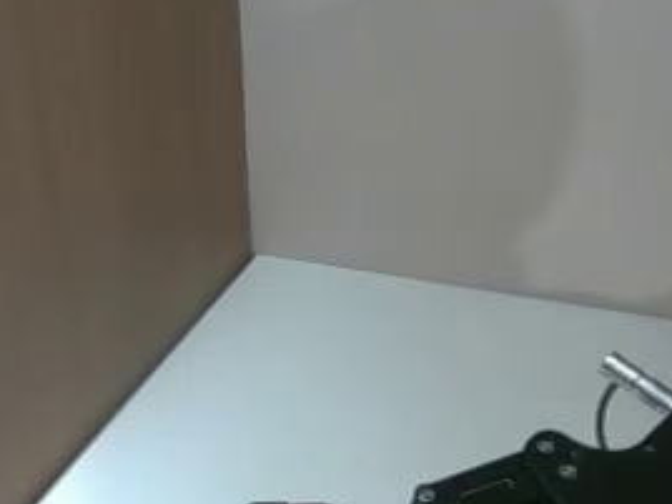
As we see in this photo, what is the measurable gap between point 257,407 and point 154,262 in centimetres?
14.2

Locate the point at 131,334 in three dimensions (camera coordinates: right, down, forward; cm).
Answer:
(-15.5, 6.3, 73.4)

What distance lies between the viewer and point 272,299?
2.765 feet

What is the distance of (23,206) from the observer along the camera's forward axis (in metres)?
0.574

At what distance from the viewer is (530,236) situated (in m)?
0.806

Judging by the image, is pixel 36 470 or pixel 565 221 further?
pixel 565 221

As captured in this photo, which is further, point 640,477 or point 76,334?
point 76,334

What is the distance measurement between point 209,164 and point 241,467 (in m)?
0.280

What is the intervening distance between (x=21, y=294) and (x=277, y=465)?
199mm

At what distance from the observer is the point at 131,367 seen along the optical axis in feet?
2.426

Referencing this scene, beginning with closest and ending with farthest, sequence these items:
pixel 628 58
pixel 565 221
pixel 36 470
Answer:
pixel 36 470 < pixel 628 58 < pixel 565 221

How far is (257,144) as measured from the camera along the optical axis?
0.838 meters

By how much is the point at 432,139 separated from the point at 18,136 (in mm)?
344

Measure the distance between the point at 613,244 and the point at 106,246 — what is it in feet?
1.278

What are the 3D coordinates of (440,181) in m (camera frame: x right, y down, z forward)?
(0.081, -0.055, 0.805)

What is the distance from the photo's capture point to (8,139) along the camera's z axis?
0.549 metres

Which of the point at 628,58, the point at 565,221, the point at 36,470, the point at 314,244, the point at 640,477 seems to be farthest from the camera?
the point at 314,244

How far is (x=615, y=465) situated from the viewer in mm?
293

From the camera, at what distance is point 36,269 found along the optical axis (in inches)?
23.61

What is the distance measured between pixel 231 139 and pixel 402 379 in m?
0.259

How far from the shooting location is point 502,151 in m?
0.777

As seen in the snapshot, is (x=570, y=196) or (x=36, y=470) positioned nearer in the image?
(x=36, y=470)

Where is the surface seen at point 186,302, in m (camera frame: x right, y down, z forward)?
(-0.126, 0.043, 0.823)
